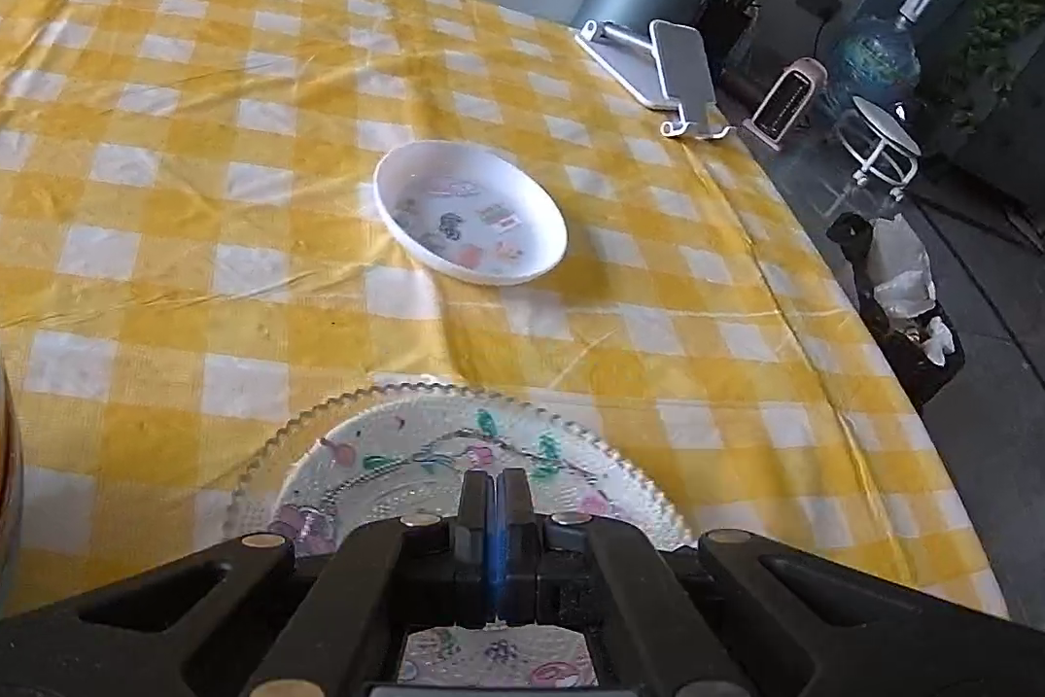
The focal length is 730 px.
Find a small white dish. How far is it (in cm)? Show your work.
Position in the image: (470, 211)
Opposite edges: (386, 154), (549, 270)
Apparent size = sqrt((549 - 386)^2 + (270 - 154)^2) = 200 px
Real size: about 9.4 cm
Depth = focal length * real size / apparent size = 730 * 9.4 / 200 = 34.3 cm
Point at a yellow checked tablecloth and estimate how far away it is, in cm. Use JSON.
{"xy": [159, 104], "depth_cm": 31.7}
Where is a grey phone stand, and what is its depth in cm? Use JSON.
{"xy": [679, 75], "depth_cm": 51.2}
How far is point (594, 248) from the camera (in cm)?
37.2
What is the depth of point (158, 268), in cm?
25.4
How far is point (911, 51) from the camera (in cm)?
187.2
